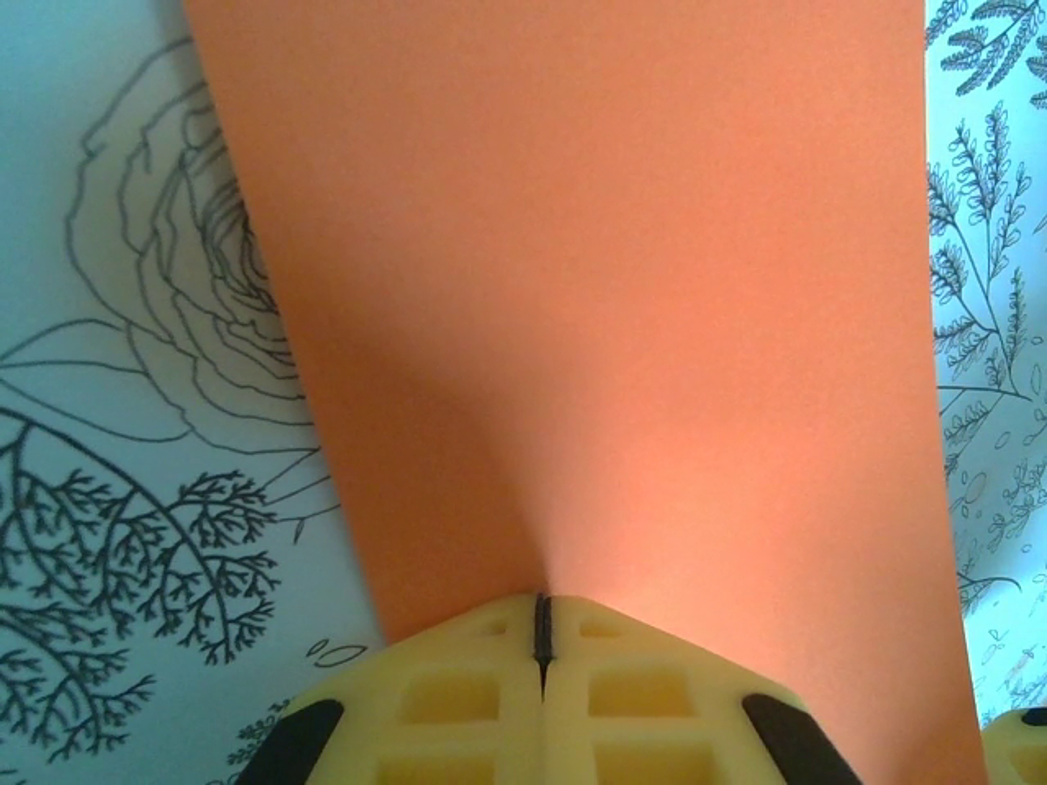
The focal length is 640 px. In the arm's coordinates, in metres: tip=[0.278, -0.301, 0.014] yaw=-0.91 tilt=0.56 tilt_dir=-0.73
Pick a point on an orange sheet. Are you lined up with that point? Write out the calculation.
Orange sheet: pixel (594, 249)
Where the gripper would land: (538, 623)
Offset right in the picture ≈ 0.009 m
Offset up in the picture ≈ 0.054 m
Picture right, in the arm's axes = (cos(yaw), sin(yaw)) = (cos(-0.91), sin(-0.91)) = (0.614, -0.790)
Picture up, in the arm's axes = (-sin(yaw), cos(yaw)) = (0.790, 0.614)
Move = offset right * picture right + offset up * picture up = 0.009 * (0.614, -0.790) + 0.054 * (0.790, 0.614) = (0.048, 0.026) m
Goal = tip + move = (0.278, -0.301) + (0.048, 0.026) = (0.326, -0.275) m
Length of the move = sqrt(0.048^2 + 0.026^2) = 0.055 m
Lined up (within 0.02 m)? 0.055 >= 0.02, so no
